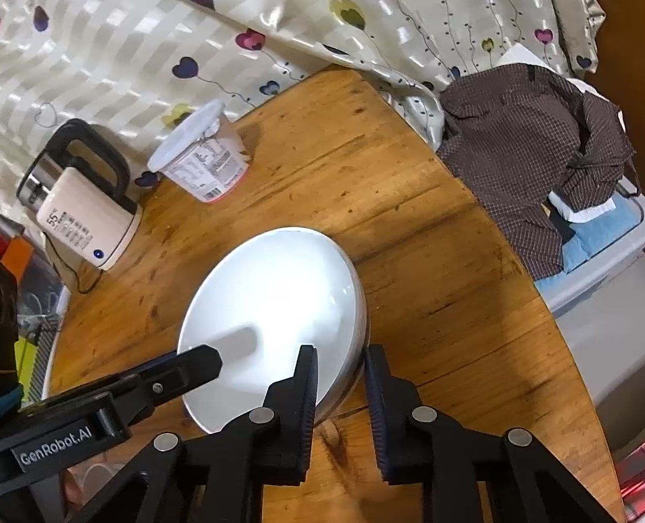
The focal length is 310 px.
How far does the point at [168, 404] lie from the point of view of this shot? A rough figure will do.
Its depth is about 0.23 metres.
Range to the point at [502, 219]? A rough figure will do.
Looks like 0.45 metres.
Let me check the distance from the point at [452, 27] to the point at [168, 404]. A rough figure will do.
0.76 metres
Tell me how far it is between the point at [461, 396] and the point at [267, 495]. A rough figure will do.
My estimate is 0.13 metres.
